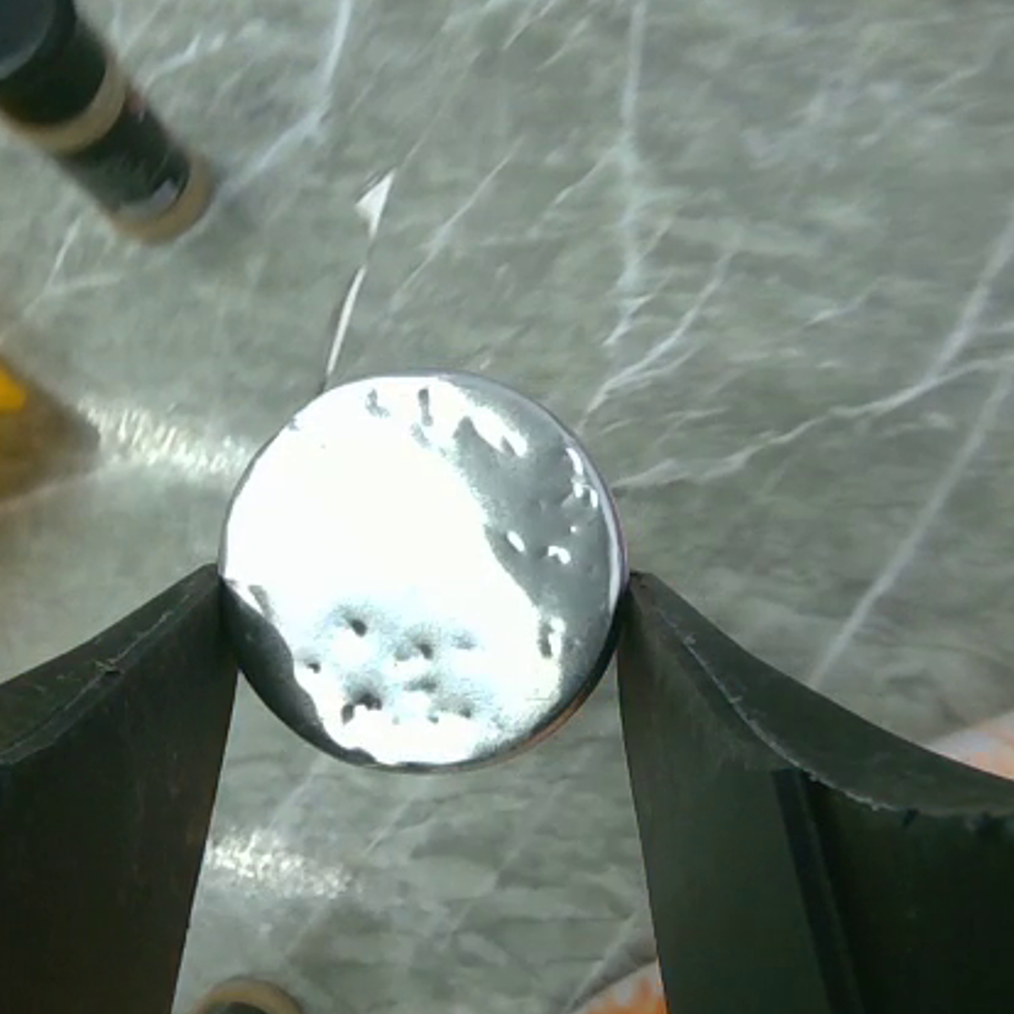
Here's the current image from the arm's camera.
- measured distance the small black-capped bottle near <8, 35> to the silver-lidded jar near <422, 562>: 20.0 cm
- camera-to-silver-lidded jar near <422, 562> distance: 13.4 cm
- depth to the small black-capped bottle near <8, 35>: 24.4 cm
